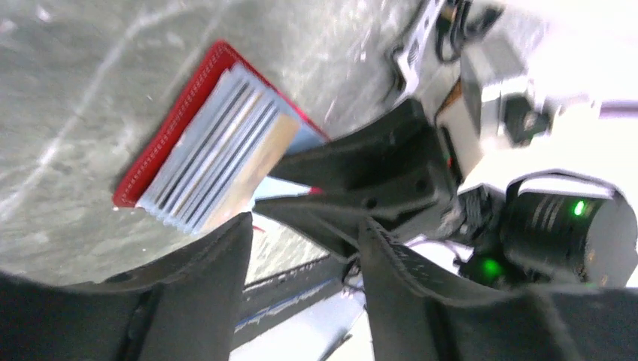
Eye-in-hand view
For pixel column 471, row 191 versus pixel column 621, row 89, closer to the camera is pixel column 471, row 191.
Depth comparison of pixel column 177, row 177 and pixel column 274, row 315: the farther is pixel column 274, row 315.
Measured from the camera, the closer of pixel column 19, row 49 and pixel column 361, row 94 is pixel column 19, row 49.
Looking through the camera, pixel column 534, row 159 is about 17.8 centimeters away.
